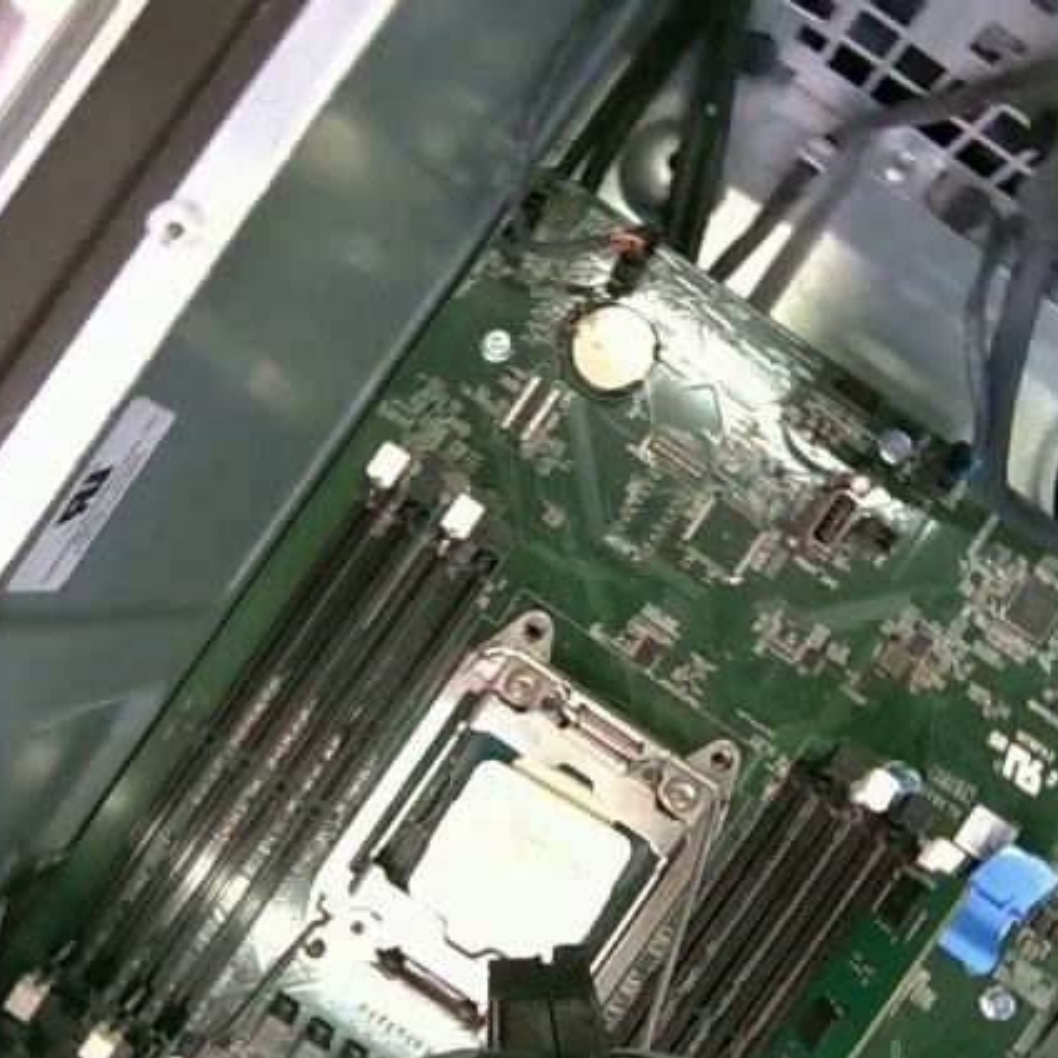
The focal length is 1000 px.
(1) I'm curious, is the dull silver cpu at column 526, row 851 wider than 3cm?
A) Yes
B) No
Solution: A
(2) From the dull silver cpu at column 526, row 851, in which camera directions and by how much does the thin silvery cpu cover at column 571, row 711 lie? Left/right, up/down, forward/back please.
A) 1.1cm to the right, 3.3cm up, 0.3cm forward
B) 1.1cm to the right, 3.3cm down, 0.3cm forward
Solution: A
